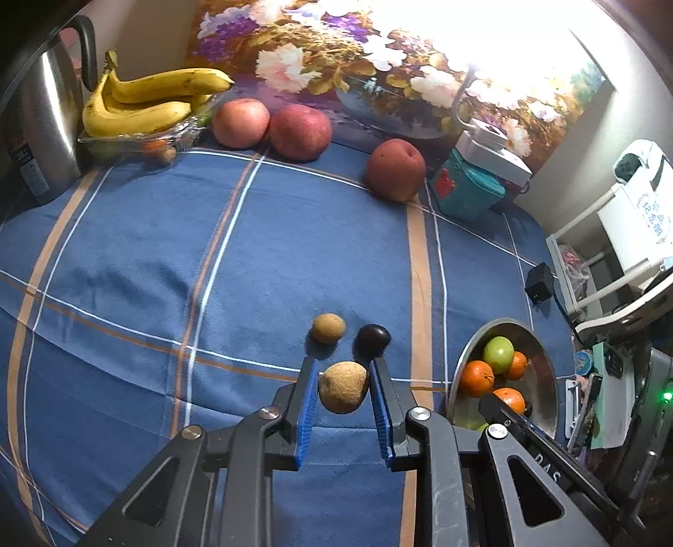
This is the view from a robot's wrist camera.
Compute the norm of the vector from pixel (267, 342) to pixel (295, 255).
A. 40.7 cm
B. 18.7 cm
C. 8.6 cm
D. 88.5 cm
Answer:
C
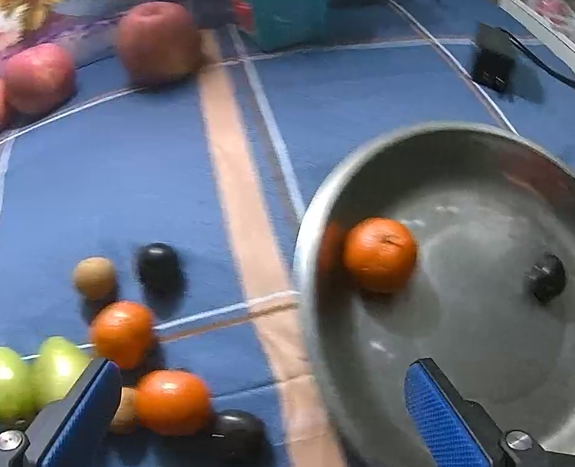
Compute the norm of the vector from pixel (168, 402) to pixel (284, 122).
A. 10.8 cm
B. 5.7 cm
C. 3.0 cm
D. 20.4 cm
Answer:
D
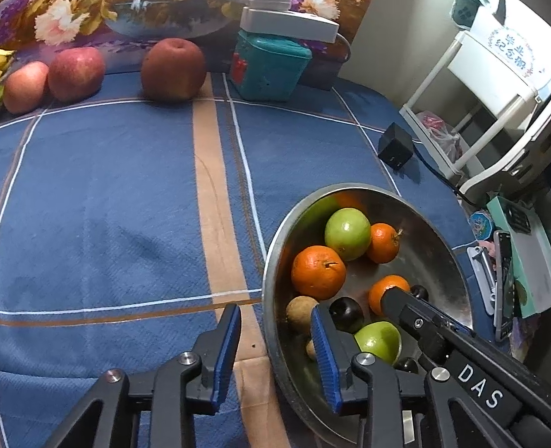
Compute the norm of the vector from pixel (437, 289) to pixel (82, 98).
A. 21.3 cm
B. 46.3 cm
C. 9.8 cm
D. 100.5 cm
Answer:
B
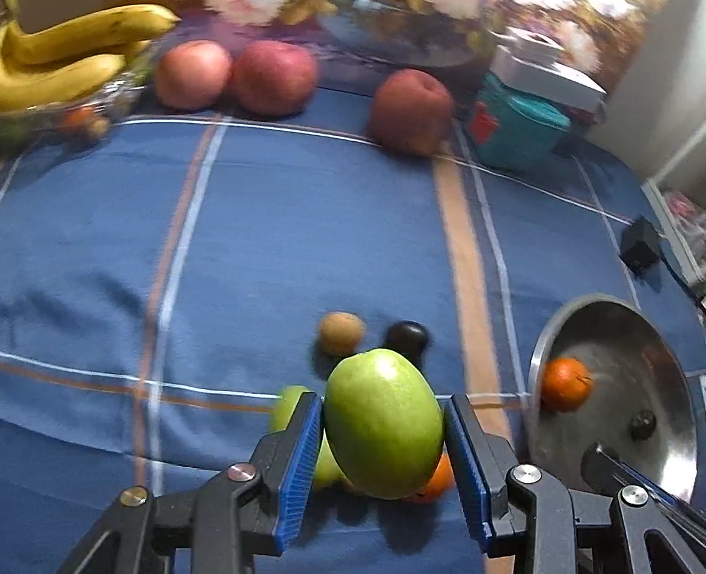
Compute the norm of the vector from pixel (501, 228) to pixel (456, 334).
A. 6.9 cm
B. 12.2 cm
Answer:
B
